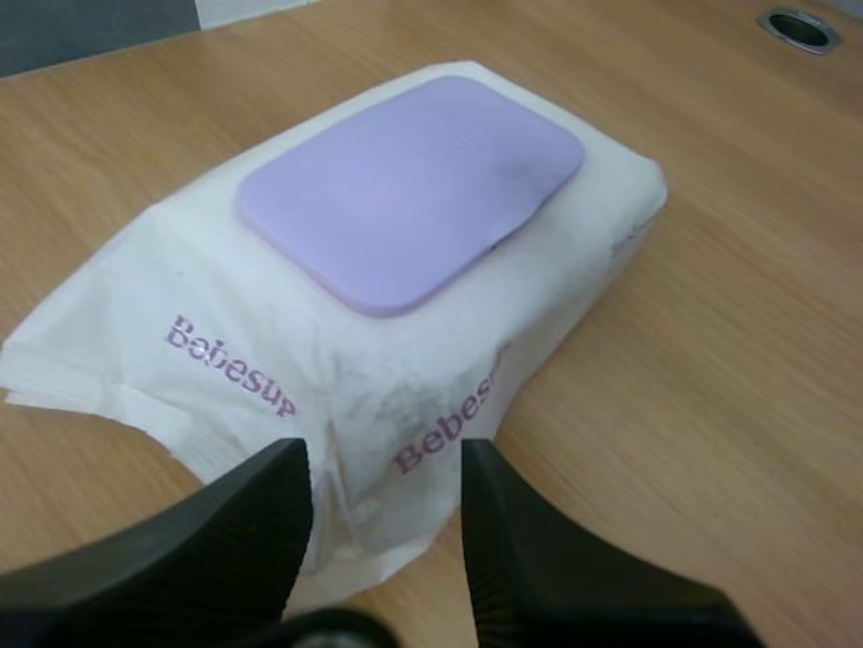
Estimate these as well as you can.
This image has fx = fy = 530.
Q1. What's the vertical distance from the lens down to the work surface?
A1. About 186 mm.

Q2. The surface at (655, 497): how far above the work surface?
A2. About 0 mm.

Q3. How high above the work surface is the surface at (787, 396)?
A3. About 0 mm.

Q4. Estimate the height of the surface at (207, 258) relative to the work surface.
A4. About 67 mm.

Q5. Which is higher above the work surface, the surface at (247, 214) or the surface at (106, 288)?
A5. The surface at (247, 214).

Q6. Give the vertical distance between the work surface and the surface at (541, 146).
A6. About 74 mm.

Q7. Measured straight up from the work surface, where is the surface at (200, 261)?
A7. About 66 mm.

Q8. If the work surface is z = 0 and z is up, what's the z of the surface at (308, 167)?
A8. About 77 mm.

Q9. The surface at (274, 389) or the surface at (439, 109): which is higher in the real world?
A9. The surface at (439, 109).

